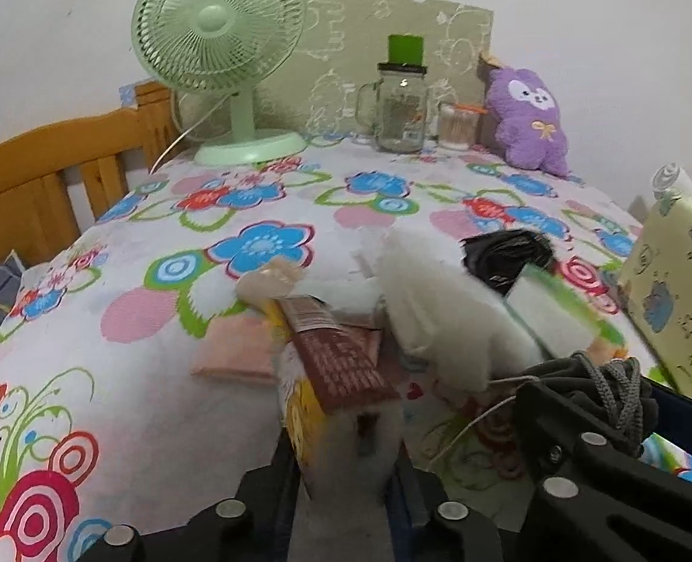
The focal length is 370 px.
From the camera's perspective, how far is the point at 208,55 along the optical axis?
1.193ft

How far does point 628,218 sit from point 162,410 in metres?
0.58

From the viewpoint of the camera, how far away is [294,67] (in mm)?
576

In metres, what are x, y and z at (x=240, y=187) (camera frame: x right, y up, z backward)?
(-0.118, 0.110, -0.402)

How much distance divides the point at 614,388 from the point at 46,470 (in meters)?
0.24

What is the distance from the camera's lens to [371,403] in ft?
0.26

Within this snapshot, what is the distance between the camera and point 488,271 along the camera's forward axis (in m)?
0.19

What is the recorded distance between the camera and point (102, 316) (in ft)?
0.69

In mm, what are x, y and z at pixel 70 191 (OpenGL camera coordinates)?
(-592, 225, -634)

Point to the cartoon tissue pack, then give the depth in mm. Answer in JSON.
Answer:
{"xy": [333, 397], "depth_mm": 80}

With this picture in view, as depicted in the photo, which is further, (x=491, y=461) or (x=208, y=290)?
(x=208, y=290)

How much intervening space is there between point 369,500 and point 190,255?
238 mm

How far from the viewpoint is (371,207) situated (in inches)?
13.56

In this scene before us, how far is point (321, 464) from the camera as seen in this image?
0.264ft

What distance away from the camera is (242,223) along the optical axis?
0.32 m

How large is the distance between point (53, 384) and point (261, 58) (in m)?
0.41

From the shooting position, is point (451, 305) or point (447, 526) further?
point (451, 305)

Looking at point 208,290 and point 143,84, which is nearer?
point 208,290
